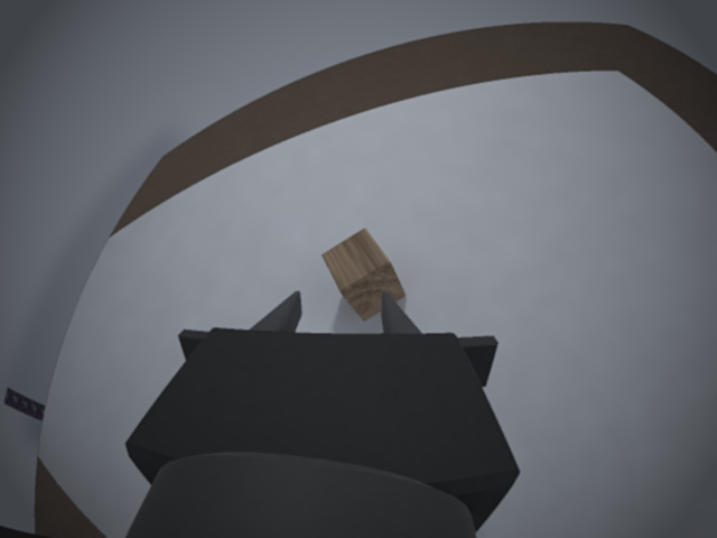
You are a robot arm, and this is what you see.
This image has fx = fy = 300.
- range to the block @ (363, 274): 19 cm.
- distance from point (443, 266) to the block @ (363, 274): 7 cm.
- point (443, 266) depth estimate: 22 cm.
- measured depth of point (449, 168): 28 cm.
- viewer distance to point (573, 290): 17 cm.
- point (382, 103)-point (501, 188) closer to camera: Point (501, 188).
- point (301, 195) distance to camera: 35 cm.
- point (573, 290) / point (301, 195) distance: 30 cm.
